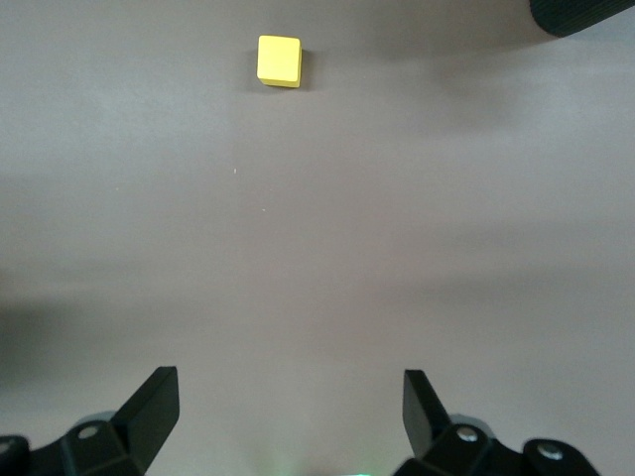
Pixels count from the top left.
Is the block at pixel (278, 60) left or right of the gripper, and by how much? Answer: Left 3.6 cm
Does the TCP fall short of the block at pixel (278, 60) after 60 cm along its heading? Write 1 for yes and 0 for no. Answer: 0
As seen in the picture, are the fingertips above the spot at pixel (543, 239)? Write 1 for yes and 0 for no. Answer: 0
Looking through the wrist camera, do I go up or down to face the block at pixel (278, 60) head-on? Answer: Up
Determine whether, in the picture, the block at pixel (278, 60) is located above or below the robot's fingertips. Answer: Above
